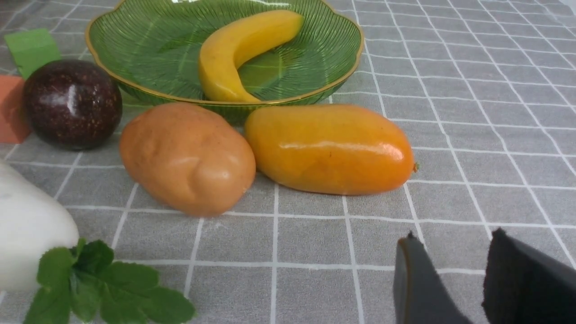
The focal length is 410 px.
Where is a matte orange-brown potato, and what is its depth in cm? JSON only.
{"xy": [186, 158], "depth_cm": 23.4}
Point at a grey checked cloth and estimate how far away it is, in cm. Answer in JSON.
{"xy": [473, 135], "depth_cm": 35.6}
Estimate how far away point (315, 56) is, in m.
0.422
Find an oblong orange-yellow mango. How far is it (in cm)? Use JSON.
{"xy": [328, 148], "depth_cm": 26.3}
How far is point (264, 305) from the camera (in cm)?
22.9
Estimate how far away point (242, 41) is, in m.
0.385
